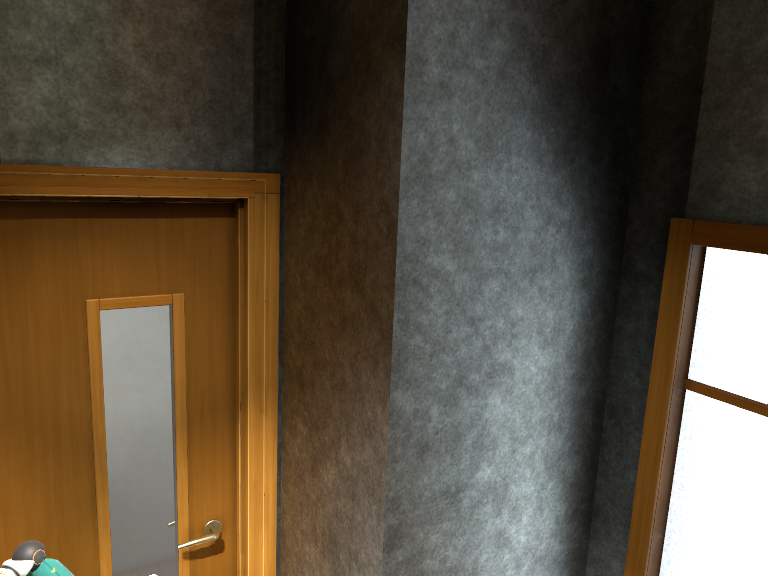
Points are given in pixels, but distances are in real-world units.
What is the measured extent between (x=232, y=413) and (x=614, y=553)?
117.4cm

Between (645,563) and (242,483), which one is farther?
(242,483)

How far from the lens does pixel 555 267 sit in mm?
1493

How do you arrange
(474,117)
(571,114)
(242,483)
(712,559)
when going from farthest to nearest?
(242,483)
(712,559)
(571,114)
(474,117)

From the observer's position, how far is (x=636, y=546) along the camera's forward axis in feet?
5.354

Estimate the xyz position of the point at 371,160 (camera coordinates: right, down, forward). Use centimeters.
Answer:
(-2.7, -27.4, 129.9)

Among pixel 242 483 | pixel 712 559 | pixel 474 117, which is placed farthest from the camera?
pixel 242 483

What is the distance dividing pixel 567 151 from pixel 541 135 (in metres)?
0.096

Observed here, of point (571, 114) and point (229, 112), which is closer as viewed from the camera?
point (571, 114)

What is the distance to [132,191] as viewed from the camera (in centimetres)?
149.6

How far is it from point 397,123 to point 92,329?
3.168ft

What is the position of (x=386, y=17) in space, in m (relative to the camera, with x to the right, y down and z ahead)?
(0.005, -0.542, 1.214)

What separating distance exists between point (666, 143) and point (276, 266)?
3.532 ft

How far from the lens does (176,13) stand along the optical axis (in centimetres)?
148.8

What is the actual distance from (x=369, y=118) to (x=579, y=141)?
527 mm

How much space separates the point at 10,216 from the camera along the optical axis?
4.700 feet

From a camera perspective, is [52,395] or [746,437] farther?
[52,395]

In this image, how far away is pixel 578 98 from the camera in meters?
1.428

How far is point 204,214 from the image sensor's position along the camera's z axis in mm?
1670

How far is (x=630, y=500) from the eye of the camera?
5.423 ft

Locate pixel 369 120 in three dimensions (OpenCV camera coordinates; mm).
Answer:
(-31, -358, 1295)

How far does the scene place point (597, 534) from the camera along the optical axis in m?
1.757

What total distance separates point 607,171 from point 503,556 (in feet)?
3.390
